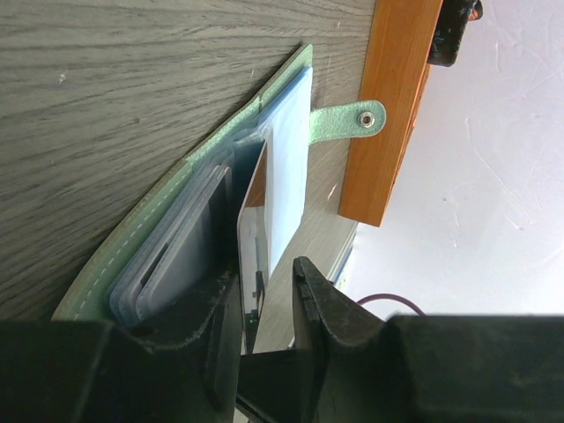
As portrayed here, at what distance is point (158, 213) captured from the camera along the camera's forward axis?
3.87 inches

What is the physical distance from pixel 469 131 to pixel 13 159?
0.626 metres

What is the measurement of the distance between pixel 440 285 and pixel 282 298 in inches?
20.23

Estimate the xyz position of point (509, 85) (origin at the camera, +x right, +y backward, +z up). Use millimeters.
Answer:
(319, -539, 178)

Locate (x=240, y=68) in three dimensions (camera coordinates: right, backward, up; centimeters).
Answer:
(-1.4, -12.7, 4.8)

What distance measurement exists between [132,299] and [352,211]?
363 millimetres

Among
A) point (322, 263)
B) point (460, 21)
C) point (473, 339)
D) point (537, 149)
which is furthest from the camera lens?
point (537, 149)

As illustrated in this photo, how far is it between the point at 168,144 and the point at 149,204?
18 millimetres

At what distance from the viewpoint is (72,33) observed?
66 millimetres

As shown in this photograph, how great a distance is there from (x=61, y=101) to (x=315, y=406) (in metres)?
0.074

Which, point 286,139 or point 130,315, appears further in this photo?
point 286,139

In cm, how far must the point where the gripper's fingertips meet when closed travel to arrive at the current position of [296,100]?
6.9

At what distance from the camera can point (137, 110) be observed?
87mm

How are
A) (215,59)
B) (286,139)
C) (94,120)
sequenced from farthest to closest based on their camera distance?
(286,139)
(215,59)
(94,120)

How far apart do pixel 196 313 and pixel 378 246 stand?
67.1cm

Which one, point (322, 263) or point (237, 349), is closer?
point (237, 349)

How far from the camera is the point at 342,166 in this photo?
376 millimetres

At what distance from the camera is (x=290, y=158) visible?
0.575ft

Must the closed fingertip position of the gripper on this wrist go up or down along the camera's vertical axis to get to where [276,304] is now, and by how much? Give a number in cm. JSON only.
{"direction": "down", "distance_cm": 4.9}

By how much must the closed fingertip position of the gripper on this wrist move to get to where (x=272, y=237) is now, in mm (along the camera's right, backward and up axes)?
(2, -27, 7)

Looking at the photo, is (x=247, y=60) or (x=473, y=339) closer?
(x=473, y=339)

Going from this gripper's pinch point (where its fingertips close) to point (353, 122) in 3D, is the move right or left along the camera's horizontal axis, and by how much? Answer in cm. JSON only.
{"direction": "right", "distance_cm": 4.8}

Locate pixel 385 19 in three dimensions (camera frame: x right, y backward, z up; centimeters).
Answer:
(8.2, -30.5, 15.3)

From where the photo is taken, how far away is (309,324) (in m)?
0.079

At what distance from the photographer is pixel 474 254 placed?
0.658 metres

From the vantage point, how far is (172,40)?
0.091m

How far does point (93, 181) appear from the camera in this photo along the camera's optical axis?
0.081m
